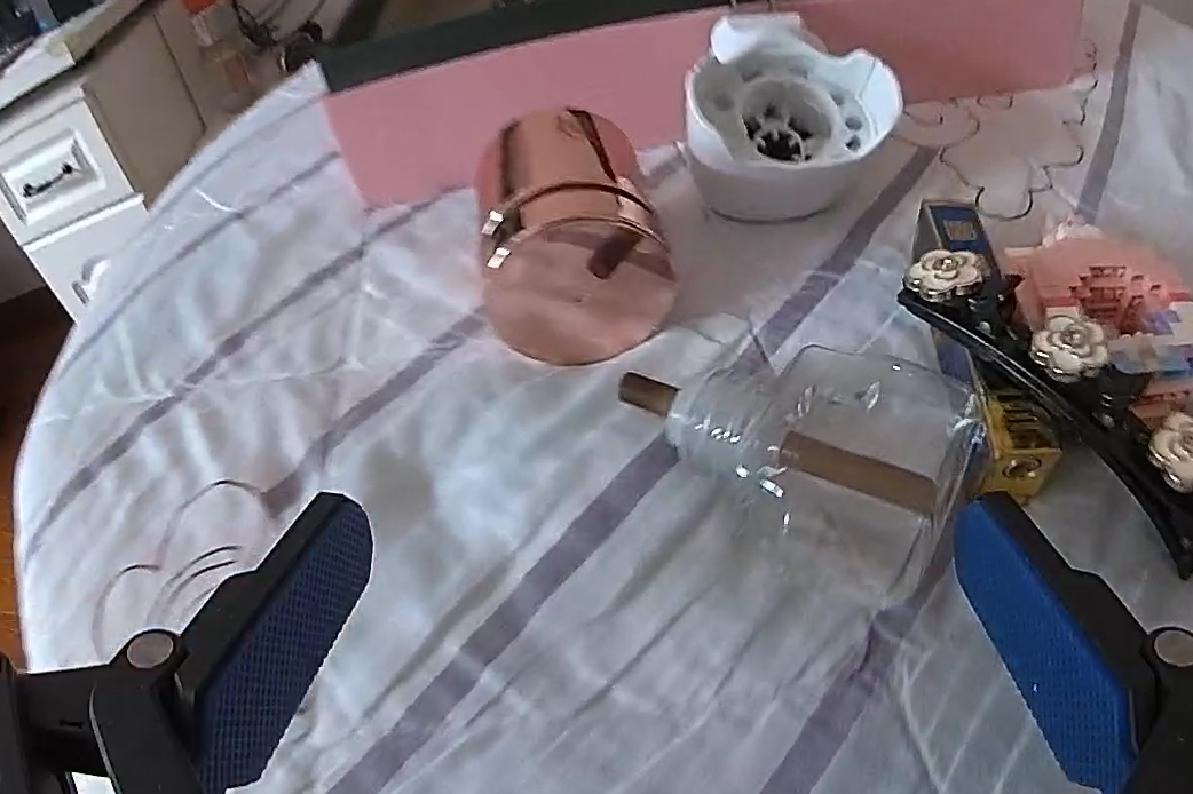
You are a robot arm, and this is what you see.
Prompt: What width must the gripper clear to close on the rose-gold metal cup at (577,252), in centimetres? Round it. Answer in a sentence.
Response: My estimate is 4 cm.

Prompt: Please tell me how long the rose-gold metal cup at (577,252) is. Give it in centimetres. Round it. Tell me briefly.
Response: About 7 cm, I think.

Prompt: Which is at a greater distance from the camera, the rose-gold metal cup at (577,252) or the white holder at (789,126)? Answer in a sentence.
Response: It would be the white holder.

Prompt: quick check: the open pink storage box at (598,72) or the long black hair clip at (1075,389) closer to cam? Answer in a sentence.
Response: The long black hair clip is closest.

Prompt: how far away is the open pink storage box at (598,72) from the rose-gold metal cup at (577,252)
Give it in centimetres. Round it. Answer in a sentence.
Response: They're about 9 cm apart.

